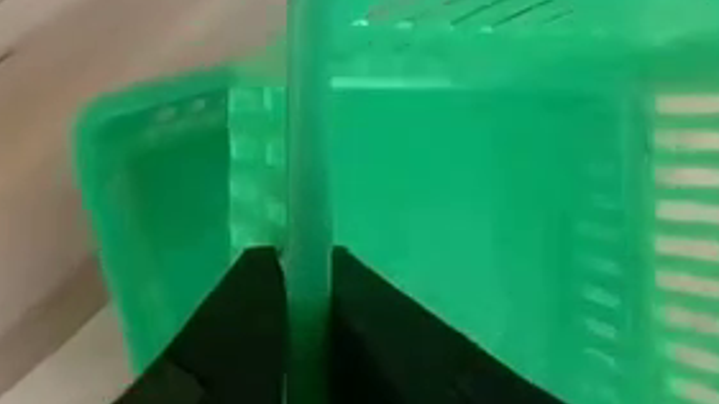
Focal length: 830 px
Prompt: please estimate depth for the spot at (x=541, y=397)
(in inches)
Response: 2.8 inches

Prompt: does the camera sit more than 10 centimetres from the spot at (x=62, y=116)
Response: yes

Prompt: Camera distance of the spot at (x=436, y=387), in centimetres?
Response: 7.1 centimetres

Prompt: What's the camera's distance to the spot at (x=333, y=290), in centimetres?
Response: 9.1 centimetres

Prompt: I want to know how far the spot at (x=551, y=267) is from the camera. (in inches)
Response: 7.3 inches

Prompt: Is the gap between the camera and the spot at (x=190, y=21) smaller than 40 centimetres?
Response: yes

